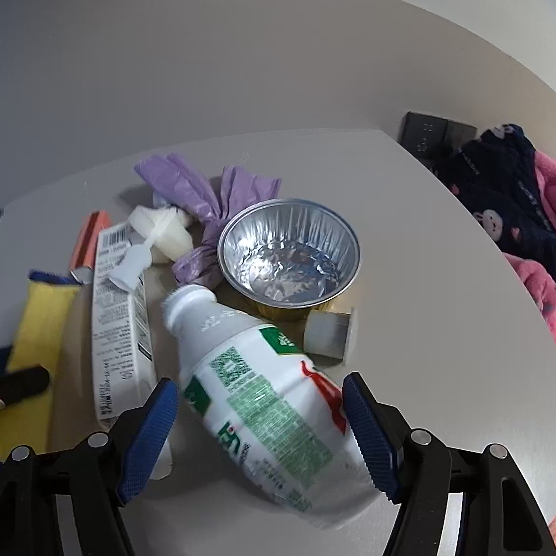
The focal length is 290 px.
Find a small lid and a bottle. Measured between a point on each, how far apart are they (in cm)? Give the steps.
Small lid: at (189, 293), depth ≈ 14.7 cm
Bottle: at (260, 397), depth ≈ 10.7 cm
Gap across the image ≈ 5.6 cm
Depth gap = 14.7 - 10.7 = 4.0 cm
Distance = √(gap across the image² + depth gap²) = √(5.6² + 4.0²) = 6.9 cm
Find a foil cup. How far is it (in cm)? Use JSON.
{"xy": [289, 254], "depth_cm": 18.9}
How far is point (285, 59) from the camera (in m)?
0.242
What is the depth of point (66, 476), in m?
0.059
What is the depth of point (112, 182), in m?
0.271
